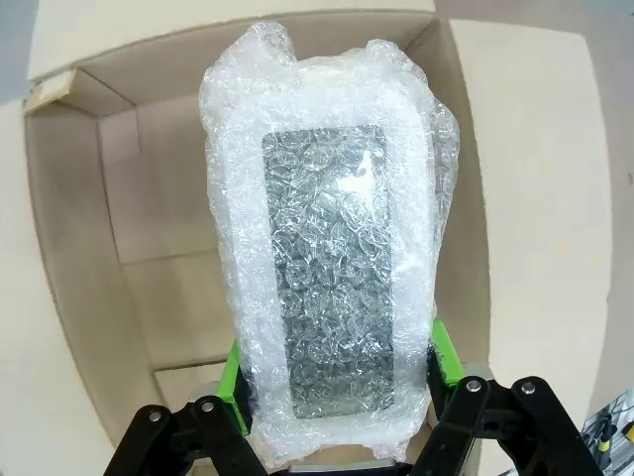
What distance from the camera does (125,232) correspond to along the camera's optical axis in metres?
0.26

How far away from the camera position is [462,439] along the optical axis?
0.07 m

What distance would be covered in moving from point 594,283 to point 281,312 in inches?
9.30

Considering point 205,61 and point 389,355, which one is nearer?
point 389,355

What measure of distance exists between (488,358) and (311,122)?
0.624 ft

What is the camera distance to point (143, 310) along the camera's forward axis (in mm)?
272

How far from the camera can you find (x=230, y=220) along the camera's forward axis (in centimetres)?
10.5

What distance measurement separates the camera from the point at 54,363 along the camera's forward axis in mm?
166

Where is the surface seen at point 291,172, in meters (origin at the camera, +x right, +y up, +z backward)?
(-0.007, 0.020, -0.103)

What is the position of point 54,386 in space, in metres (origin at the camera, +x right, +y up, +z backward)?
(-0.162, -0.090, -0.167)

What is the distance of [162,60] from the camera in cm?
17.9

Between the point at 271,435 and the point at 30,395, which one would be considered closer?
the point at 271,435

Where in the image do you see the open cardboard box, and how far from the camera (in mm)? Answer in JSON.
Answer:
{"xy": [110, 249], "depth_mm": 248}

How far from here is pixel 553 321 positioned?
0.21 metres

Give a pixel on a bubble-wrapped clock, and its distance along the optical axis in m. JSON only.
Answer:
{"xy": [332, 269], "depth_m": 0.110}

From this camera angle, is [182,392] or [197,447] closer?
[197,447]

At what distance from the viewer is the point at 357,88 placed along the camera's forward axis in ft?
0.33

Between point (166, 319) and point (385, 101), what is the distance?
0.25 meters

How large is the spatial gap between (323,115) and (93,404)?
0.21m
